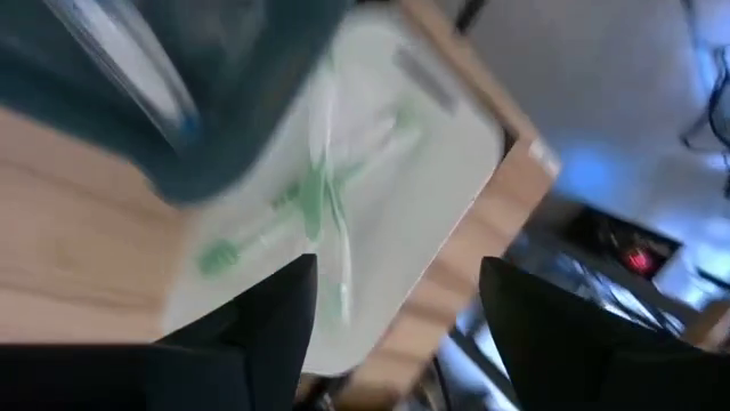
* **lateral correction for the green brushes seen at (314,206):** left
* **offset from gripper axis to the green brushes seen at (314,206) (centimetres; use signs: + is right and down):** -5, 4
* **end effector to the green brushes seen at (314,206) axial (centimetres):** 15
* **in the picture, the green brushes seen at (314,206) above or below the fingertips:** above
